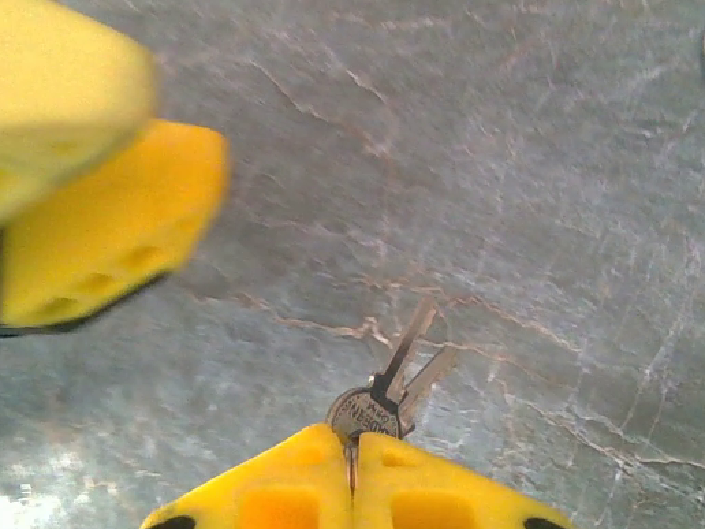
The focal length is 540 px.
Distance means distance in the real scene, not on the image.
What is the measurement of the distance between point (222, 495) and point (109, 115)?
2.26 inches

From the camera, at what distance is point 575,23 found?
17.4 cm

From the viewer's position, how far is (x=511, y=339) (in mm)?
163

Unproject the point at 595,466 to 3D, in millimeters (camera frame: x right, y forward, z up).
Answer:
(66, 145, -55)

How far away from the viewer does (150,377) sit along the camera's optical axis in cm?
23.3

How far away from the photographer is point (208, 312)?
224mm

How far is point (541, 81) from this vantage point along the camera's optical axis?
0.176 meters

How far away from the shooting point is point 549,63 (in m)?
0.176

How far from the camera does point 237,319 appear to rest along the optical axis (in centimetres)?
21.6

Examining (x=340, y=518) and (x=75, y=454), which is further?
(x=75, y=454)

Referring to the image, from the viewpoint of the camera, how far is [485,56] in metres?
0.188

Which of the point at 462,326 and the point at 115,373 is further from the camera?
the point at 115,373

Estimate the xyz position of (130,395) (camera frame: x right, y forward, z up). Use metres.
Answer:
(-0.098, 0.236, -0.058)

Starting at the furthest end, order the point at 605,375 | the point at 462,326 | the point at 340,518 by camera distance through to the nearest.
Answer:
the point at 462,326, the point at 605,375, the point at 340,518

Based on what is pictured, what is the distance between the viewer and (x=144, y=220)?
0.114 m

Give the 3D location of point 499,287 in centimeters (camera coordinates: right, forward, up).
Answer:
(4.6, 16.8, -0.7)

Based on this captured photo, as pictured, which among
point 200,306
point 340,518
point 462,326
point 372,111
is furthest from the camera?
point 200,306

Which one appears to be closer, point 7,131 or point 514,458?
point 7,131

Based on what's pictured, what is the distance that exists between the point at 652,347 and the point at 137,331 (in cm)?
20.5

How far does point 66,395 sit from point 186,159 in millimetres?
195

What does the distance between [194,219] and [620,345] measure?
11.9cm

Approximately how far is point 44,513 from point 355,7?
0.266 m

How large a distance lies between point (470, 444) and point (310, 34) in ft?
0.584
